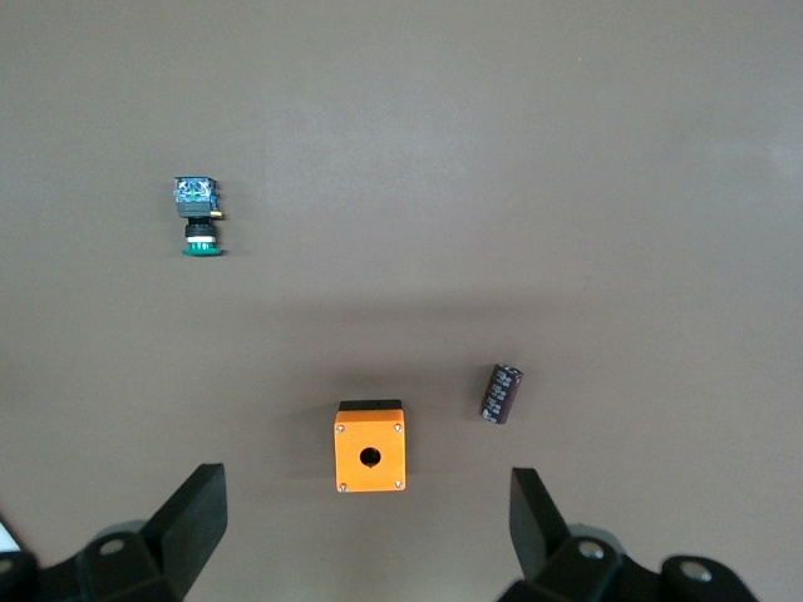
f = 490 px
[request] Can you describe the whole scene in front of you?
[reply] I see a plain grey surface with three small items spread out on it: an orange box with a round hole, a dark cylinder with pale markings, and a push-button switch with a green end. The black fingers of my gripper show at the bottom left and bottom right.
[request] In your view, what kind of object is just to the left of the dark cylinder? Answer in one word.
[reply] Box
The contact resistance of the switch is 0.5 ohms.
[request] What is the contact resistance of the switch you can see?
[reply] 0.5 ohms
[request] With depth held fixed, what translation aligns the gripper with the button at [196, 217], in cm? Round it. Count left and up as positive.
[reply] +20, +11
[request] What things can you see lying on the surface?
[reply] I can see an orange box with a hole, a dark cylinder with pale markings, and a push-button switch with a green end.
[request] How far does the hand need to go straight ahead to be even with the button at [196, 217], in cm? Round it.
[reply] 34
